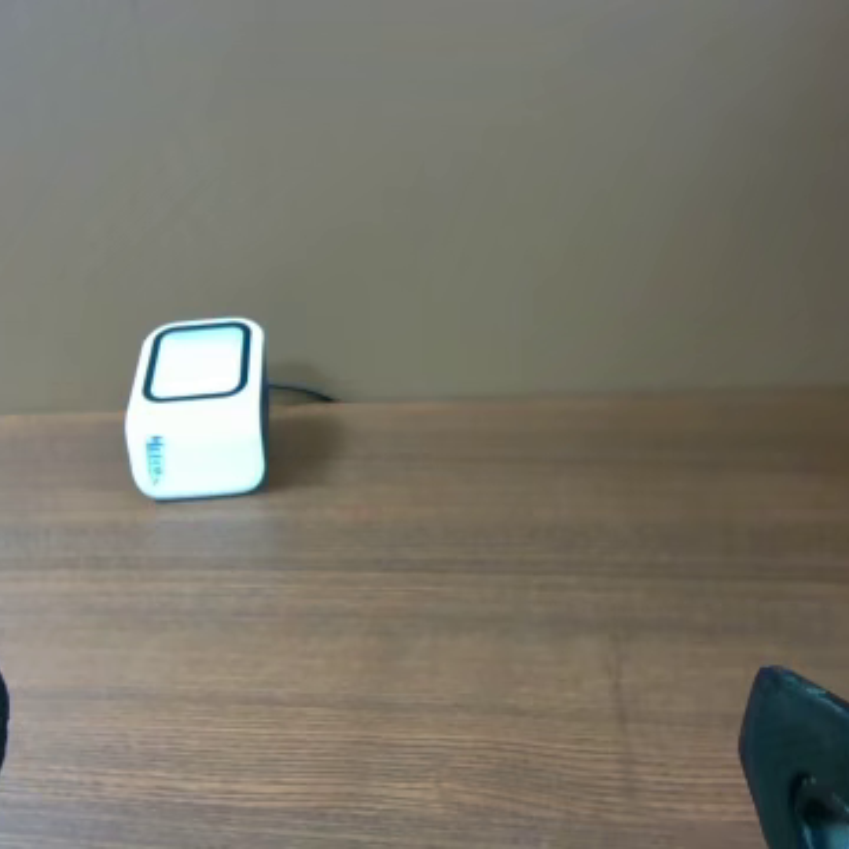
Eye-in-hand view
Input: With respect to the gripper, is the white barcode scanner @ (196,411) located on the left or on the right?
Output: left
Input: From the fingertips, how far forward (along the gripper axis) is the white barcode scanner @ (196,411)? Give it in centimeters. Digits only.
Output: 38.7
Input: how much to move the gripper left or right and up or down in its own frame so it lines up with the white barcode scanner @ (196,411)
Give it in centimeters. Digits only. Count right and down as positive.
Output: (-12.0, 13.1)
